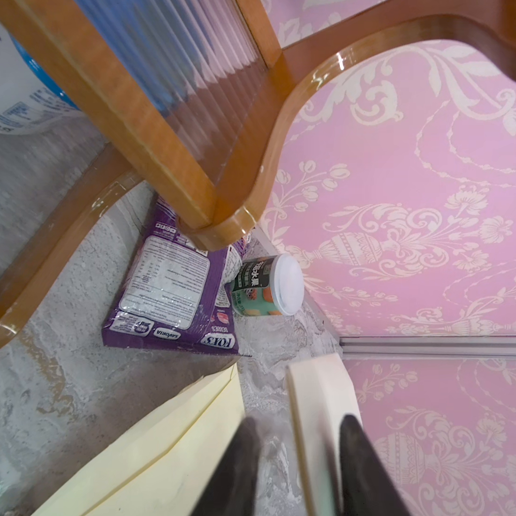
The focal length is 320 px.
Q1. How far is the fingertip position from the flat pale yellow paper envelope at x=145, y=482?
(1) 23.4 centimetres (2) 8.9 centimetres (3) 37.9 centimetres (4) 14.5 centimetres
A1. 1

